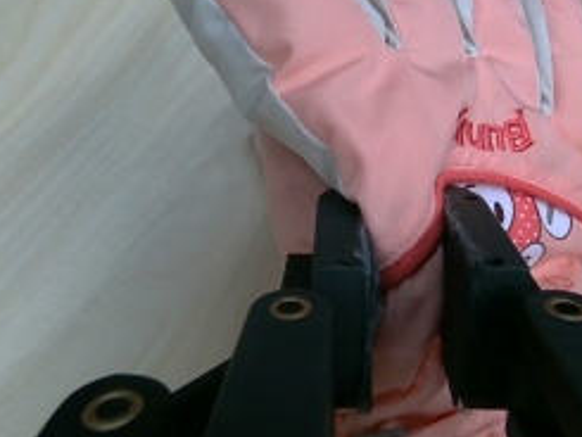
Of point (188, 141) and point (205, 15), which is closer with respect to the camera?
point (205, 15)

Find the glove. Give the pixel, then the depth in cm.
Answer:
[383,53], 9.4 cm

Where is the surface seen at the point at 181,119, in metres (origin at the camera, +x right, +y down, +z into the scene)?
(-0.050, -0.046, 0.245)

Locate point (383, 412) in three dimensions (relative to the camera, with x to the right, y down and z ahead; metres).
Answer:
(0.019, 0.040, 0.106)

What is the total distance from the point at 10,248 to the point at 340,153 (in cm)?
17.6

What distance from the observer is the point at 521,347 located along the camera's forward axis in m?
0.069

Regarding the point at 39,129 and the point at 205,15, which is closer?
the point at 205,15

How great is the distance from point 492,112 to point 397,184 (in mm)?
37

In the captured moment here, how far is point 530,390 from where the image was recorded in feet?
0.229

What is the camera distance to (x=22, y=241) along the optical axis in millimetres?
221

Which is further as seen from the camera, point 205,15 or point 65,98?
point 65,98

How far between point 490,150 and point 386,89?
3.2 cm

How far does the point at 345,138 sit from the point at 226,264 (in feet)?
0.475

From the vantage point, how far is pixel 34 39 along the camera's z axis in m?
0.248

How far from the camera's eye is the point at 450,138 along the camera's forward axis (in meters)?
0.102

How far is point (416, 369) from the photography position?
100 millimetres

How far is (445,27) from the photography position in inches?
4.22

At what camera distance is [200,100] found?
24.9 centimetres
